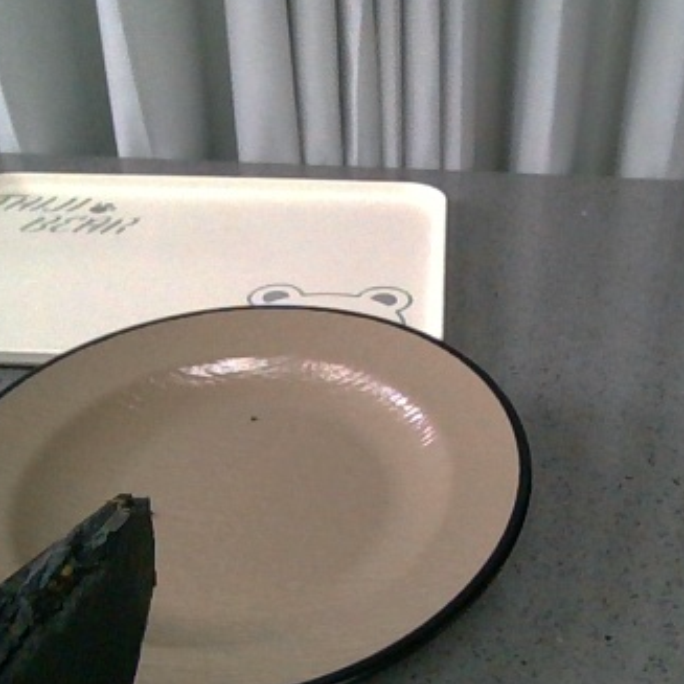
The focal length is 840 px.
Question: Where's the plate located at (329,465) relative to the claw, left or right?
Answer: I'd say left.

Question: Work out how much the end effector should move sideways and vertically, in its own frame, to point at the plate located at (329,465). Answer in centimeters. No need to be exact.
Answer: It's 4 cm to the left and 15 cm down.

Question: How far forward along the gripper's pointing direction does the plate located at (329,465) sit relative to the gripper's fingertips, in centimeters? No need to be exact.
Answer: 19 cm more.

